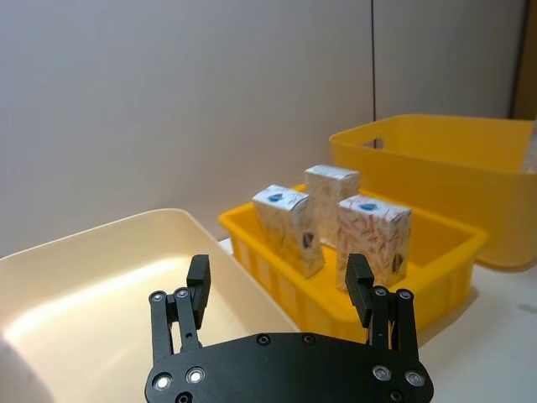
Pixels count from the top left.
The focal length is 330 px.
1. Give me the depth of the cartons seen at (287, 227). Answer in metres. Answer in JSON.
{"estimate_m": 0.352}
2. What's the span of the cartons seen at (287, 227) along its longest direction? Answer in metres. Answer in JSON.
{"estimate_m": 0.112}
